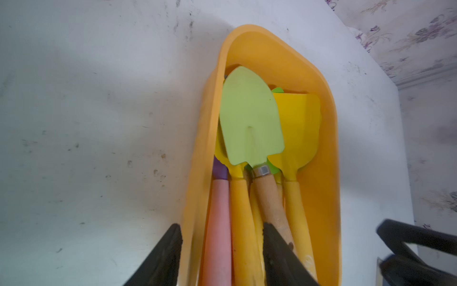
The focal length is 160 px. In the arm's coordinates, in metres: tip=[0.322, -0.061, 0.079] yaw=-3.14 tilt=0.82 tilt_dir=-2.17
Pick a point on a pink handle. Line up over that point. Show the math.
Pink handle: at (216, 272)
Going straight down, the gripper lands at: (188, 208)
Offset right in the image ≈ 0.020 m
Offset up in the image ≈ -0.047 m
Image right, in the arm's axes = (cos(yaw), sin(yaw)) = (cos(-3.14), sin(-3.14)) = (-1.000, -0.002)
Image up, in the arm's axes = (-sin(yaw), cos(yaw)) = (0.002, -1.000)
Move = offset right × image right + offset up × image up = 0.020 × (-1.000, -0.002) + (-0.047) × (0.002, -1.000) = (-0.020, 0.047) m
Goal = tip + move = (0.322, -0.061) + (-0.020, 0.047) = (0.302, -0.014) m
Distance to move = √((-0.020)² + 0.047²) = 0.051 m
Lined up to begin with (within 0.02 m)? 0.051 ≥ 0.02, so no
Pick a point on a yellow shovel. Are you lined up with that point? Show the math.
Yellow shovel: at (299, 107)
Going straight down, the gripper lands at: (188, 208)
Offset right in the image ≈ 0.127 m
Offset up in the image ≈ 0.108 m
Image right, in the arm's axes = (cos(yaw), sin(yaw)) = (cos(-3.14), sin(-3.14)) = (-1.000, -0.002)
Image up, in the arm's axes = (-sin(yaw), cos(yaw)) = (0.002, -1.000)
Move = offset right × image right + offset up × image up = 0.127 × (-1.000, -0.002) + 0.108 × (0.002, -1.000) = (-0.127, -0.108) m
Goal = tip + move = (0.322, -0.061) + (-0.127, -0.108) = (0.195, -0.169) m
Distance to move = √((-0.127)² + (-0.108)²) = 0.167 m
Lined up (within 0.02 m)? 0.167 ≥ 0.02, so no
